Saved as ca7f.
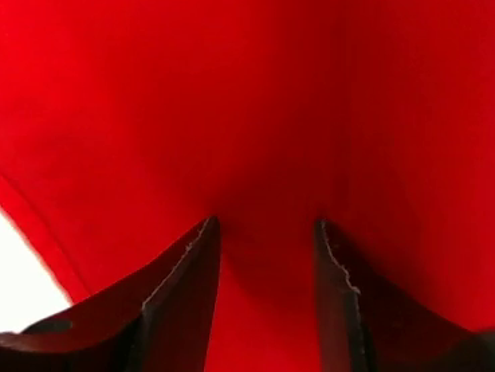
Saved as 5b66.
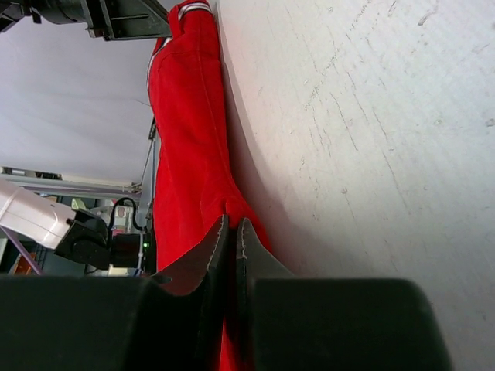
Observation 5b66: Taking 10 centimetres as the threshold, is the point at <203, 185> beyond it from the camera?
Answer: yes
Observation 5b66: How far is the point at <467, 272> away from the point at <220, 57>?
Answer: Approximately 29.0 centimetres.
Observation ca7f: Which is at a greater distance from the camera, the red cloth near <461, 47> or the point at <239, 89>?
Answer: Farther: the point at <239, 89>
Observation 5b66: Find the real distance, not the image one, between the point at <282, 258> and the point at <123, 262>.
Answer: ~44.8 centimetres
